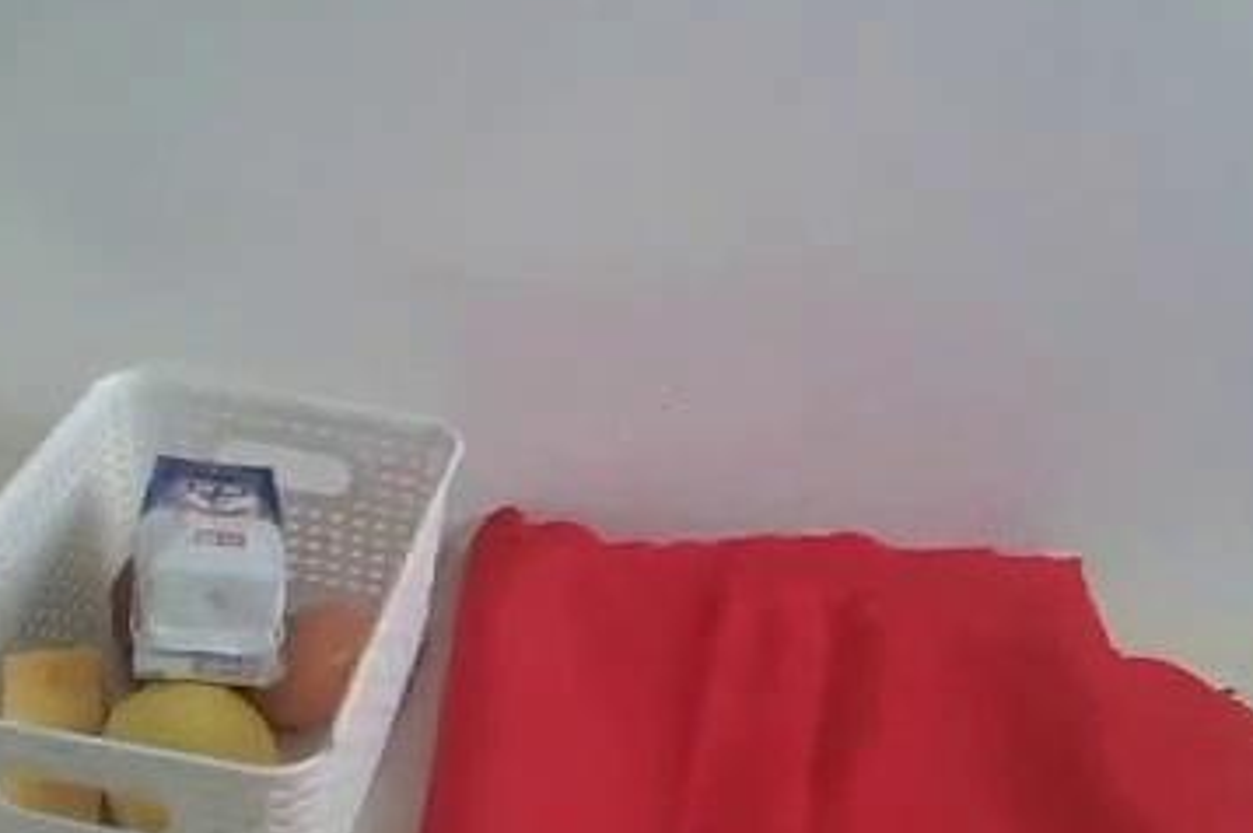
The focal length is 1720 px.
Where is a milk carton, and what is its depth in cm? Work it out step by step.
Pixel: (204, 565)
Endpoints: (128, 566), (289, 578)
Span in pixels = sqrt((289 - 128)**2 + (578 - 566)**2) = 161 px
True span ~ 5.4 cm
Depth = focal length * true span / span in pixels = 1720 * 5.4 / 161 = 57.7 cm
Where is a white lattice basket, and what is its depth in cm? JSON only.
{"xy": [155, 757], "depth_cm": 49.8}
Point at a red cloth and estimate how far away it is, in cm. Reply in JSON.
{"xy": [929, 792], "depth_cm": 62.4}
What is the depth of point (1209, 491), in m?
0.73
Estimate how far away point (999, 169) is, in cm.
64.9
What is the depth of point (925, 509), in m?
0.74
